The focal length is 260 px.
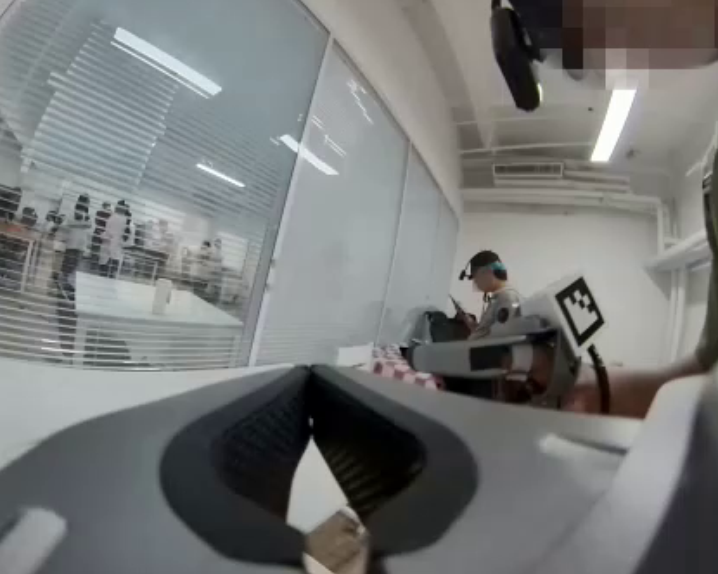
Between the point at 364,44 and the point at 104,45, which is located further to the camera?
the point at 364,44

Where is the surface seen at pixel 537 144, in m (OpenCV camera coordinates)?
(2.328, -1.659, 2.780)

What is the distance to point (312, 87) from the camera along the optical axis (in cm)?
93.0

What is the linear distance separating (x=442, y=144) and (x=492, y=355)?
9.308 ft

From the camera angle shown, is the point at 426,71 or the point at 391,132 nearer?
the point at 391,132

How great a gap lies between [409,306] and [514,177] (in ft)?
7.682

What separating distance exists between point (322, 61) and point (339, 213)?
75.6cm

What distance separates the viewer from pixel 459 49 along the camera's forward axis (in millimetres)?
1835

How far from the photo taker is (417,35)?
176.9 cm

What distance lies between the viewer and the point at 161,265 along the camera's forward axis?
1.999 feet

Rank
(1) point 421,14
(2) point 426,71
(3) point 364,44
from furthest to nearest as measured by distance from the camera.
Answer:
1. (2) point 426,71
2. (1) point 421,14
3. (3) point 364,44

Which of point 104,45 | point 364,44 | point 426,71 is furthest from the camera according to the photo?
point 426,71

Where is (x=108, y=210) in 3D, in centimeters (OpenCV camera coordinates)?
(-62.8, -17.6, 44.9)

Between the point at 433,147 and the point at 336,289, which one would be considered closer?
the point at 336,289

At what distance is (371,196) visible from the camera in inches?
57.67

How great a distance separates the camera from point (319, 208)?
1.115m

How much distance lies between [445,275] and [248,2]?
3.100m

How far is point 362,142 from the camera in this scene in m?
1.313

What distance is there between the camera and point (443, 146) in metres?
2.534

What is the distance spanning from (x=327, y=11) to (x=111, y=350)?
5.724ft

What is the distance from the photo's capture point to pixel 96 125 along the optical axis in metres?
0.354

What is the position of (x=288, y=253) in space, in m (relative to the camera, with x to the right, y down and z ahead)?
(-0.282, -0.133, 1.010)

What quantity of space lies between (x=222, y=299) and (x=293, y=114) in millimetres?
781
